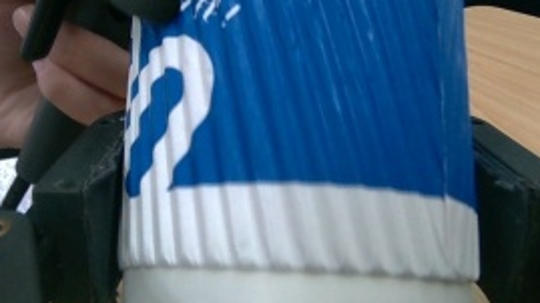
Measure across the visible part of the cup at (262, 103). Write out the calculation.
Real size ≈ 5.3 cm
Endpoints: (127, 103), (468, 103)
Apparent size = 468 − 127 = 341 px
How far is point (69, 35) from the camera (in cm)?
14.6
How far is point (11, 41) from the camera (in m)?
0.171
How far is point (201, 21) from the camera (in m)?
0.074
